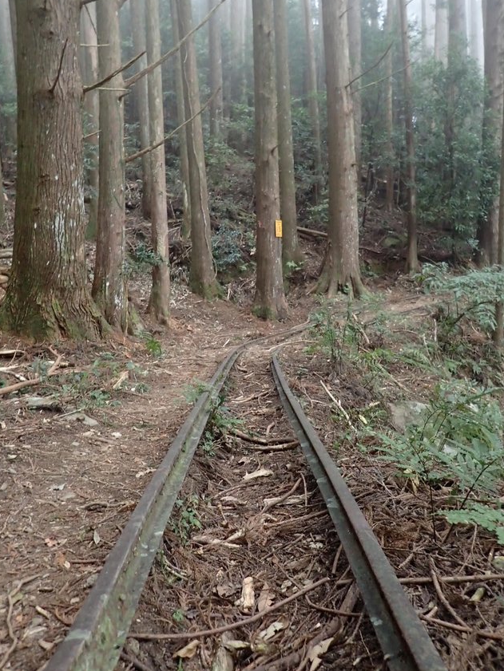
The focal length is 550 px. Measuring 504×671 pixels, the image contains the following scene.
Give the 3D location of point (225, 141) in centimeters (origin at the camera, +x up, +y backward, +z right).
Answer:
(881, -2490, -120)

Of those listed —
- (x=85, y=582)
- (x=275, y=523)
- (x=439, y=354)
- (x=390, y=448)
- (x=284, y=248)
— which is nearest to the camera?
(x=85, y=582)

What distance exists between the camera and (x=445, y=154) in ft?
61.6

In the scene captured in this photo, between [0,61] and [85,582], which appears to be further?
[0,61]

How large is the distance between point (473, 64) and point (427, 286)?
1320 centimetres

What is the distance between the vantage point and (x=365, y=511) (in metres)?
3.02

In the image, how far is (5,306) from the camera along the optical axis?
6914mm

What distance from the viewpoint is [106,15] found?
32.1 feet

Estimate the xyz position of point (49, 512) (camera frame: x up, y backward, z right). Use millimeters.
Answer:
(-1047, -3205, -1193)

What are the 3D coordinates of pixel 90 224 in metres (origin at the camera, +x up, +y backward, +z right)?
(3.38, -16.60, -4.92)

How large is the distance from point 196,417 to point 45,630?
2.57 m

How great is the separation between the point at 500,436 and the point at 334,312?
538cm

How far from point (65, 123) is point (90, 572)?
6.08m

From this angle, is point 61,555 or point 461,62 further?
point 461,62

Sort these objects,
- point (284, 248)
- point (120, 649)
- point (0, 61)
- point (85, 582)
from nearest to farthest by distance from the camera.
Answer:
point (120, 649) → point (85, 582) → point (284, 248) → point (0, 61)

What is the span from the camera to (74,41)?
7074mm

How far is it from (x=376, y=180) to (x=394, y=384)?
18139 mm

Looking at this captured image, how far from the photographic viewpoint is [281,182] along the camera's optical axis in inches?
684

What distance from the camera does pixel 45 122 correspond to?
6.84 metres

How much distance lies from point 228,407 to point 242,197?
17.6 metres

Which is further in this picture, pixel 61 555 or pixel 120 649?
pixel 61 555

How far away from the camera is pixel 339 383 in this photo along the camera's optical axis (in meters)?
6.20

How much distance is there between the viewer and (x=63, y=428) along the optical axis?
470 centimetres
